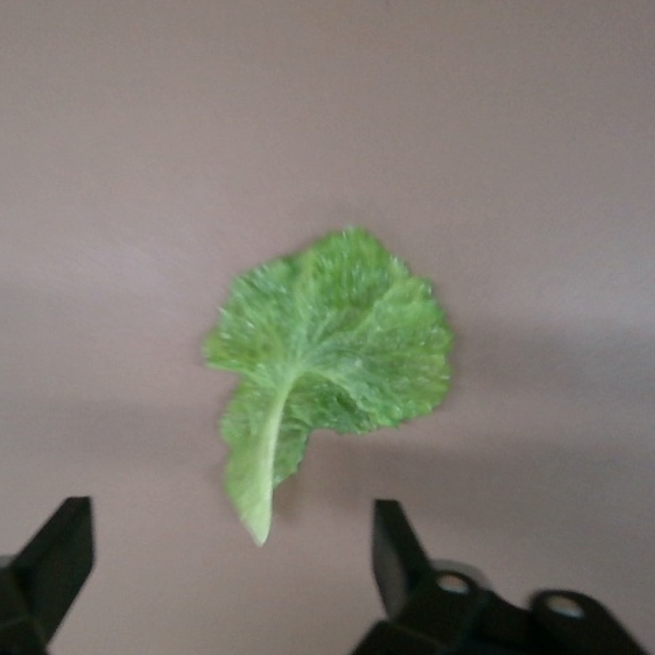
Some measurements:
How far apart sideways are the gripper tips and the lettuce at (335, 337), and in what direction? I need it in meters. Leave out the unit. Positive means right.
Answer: +0.047
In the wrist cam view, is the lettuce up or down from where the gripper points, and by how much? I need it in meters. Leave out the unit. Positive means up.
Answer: +0.049
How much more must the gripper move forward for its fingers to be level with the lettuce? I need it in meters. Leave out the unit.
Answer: 0.123
